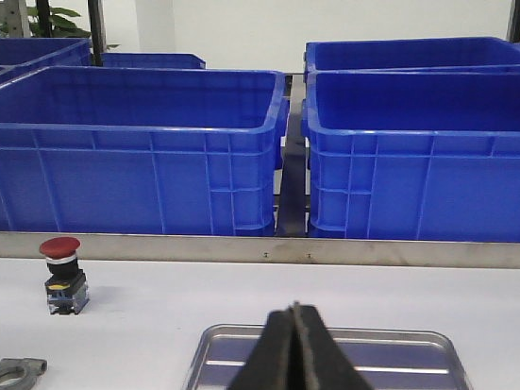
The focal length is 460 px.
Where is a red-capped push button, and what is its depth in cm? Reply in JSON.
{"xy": [59, 247], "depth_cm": 47.4}
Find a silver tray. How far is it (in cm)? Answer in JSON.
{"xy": [414, 370], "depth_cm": 41.2}
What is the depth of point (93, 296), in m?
0.532
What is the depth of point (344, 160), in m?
0.553
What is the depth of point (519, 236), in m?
0.595
